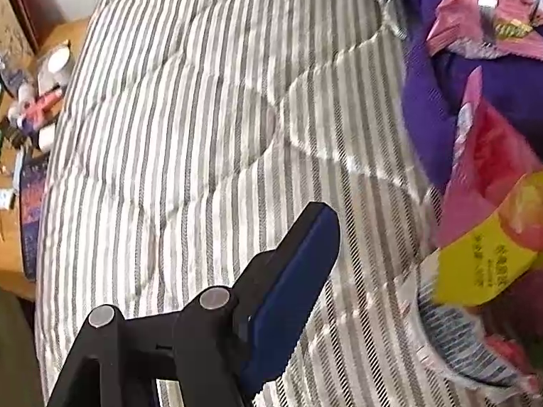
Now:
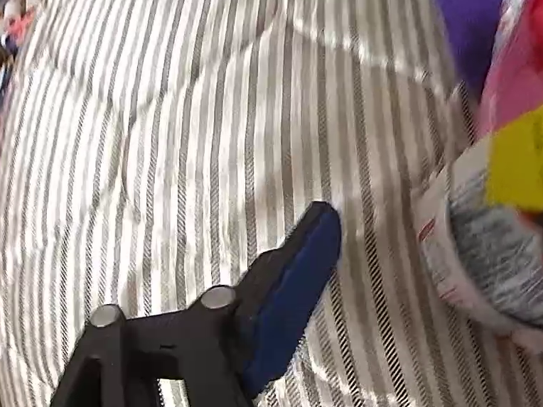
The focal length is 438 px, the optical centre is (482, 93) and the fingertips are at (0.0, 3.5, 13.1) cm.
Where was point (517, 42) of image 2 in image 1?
[463, 169]
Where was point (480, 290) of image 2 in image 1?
[444, 358]
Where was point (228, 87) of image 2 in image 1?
[241, 197]
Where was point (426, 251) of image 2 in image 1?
[407, 327]
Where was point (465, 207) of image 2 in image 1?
[428, 299]
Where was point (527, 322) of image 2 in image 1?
[481, 381]
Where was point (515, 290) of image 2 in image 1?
[468, 358]
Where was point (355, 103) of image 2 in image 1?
[346, 208]
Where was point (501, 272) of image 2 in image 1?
[458, 345]
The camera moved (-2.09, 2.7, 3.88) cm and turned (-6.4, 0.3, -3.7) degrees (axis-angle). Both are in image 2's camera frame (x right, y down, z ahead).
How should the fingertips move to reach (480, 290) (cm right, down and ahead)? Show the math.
Match in image 1: (444, 358)
Lens distortion: too large to triangulate
Depth by eye ~ 11.9 cm
Right of the camera ~ -0.1 cm
Down from the camera ~ 5.8 cm
Offset = (right, down, depth) - fingertips = (-0.1, 5.8, 11.9) - (0.0, 3.5, 13.1) = (-0.1, 2.3, -1.2) cm
Is that point where the fingertips would close? no
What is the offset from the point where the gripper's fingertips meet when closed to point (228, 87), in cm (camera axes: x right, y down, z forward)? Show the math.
Match in image 1: (241, 197)
Lens distortion: too large to triangulate
Depth by eye ~ 17.1 cm
Right of the camera ~ -11.3 cm
Down from the camera ~ -0.2 cm
Offset = (right, down, depth) - fingertips = (-11.3, -0.2, 17.1) - (0.0, 3.5, 13.1) = (-11.3, -3.7, 4.0) cm
Is that point where the fingertips would close? no
